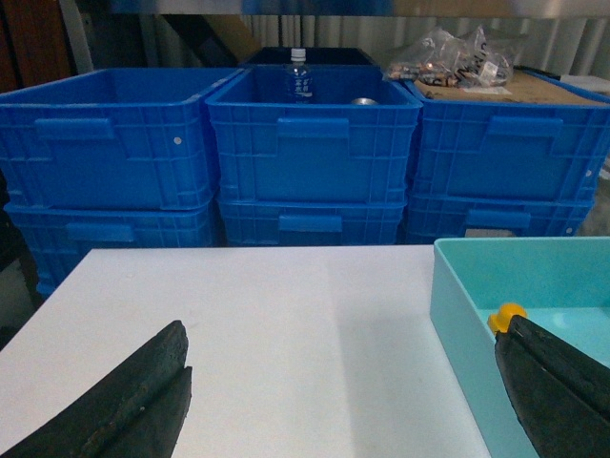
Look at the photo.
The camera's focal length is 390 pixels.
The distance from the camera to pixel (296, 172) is 23.6 inches.
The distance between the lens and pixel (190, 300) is 19.6 inches.
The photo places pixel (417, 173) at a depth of 25.2 inches.
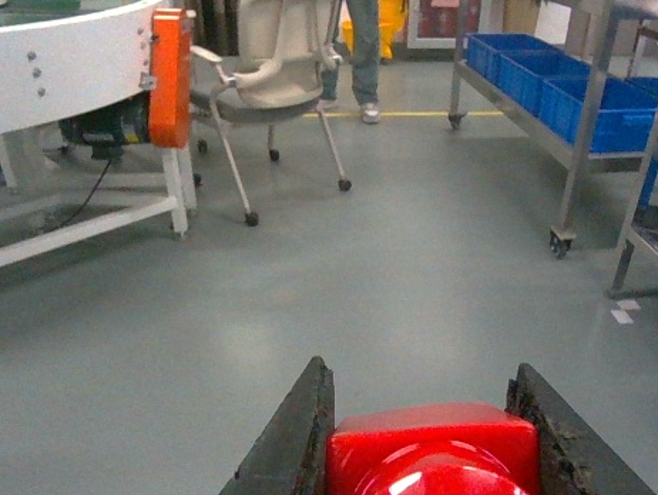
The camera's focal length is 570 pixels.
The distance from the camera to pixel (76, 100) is 62.4 inches.
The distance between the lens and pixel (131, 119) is 72.1 inches.
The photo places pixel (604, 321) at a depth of 68.1 inches.
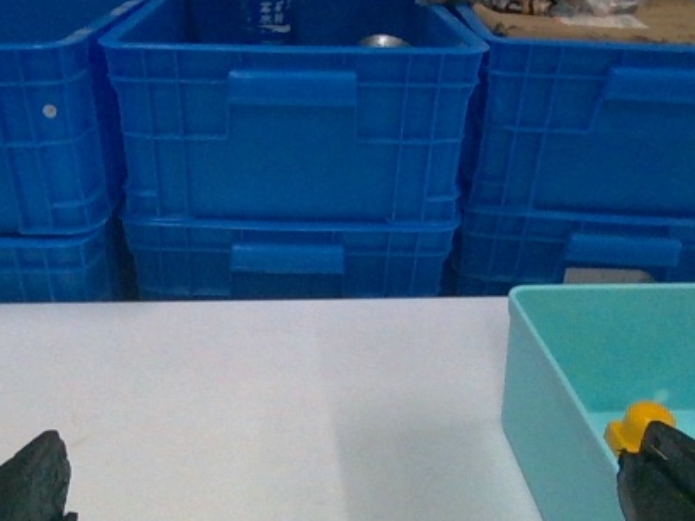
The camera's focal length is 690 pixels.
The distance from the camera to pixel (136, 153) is 23.1 inches.
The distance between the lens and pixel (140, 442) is 17.4 inches.
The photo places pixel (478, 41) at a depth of 23.2 inches.
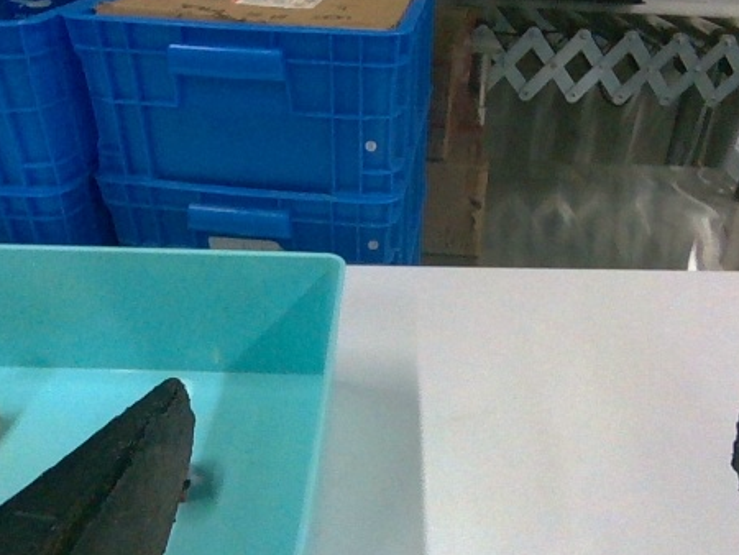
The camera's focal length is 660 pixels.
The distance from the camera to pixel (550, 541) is 14.9 inches.
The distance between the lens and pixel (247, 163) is 25.4 inches.
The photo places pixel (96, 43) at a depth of 23.7 inches.
